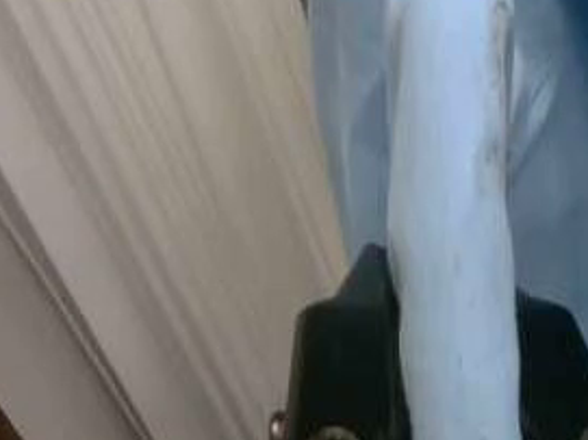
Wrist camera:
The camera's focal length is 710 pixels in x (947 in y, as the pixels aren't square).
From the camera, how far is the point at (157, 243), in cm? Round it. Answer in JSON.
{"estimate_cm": 119}
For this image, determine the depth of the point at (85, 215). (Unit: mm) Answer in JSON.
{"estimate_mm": 1186}
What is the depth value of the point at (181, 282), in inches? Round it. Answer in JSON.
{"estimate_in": 48}
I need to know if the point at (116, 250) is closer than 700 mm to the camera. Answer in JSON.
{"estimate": false}
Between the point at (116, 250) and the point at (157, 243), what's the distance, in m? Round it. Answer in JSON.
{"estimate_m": 0.08}
